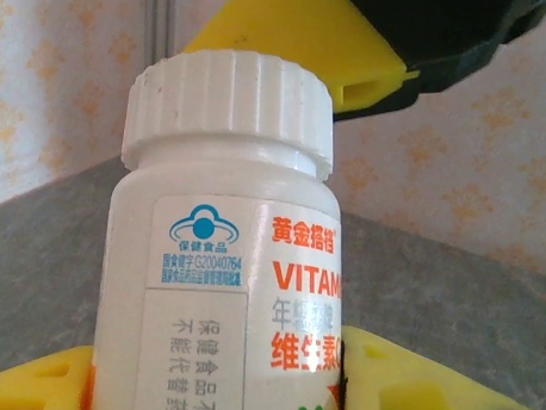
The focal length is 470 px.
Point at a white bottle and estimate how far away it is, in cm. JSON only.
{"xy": [218, 345], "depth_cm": 6.3}
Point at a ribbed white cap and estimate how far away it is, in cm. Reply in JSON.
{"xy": [205, 92], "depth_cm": 7.3}
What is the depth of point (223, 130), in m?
0.071
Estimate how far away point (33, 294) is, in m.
0.433
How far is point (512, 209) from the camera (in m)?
0.573
